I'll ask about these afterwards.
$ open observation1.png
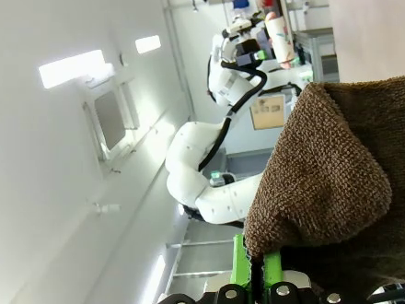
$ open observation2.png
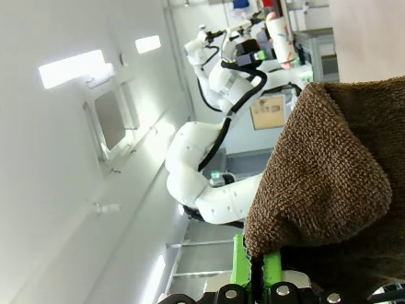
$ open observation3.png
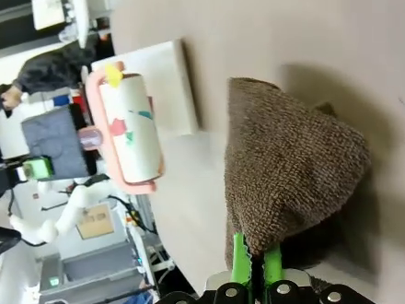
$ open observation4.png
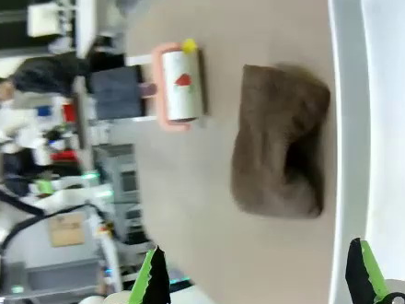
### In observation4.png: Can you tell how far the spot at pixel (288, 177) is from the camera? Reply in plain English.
Looks like 0.32m.

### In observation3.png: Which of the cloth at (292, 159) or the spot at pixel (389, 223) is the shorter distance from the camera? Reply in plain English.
The cloth at (292, 159), by the look of it.

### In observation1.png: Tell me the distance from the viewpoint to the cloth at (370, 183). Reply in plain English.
Roughly 0.11m.

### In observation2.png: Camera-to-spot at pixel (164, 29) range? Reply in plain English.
It's 5.16m away.

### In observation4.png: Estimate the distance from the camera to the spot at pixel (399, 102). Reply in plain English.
Approximately 0.22m.

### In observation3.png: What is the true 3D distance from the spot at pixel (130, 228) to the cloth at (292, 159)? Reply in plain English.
Around 2.53m.

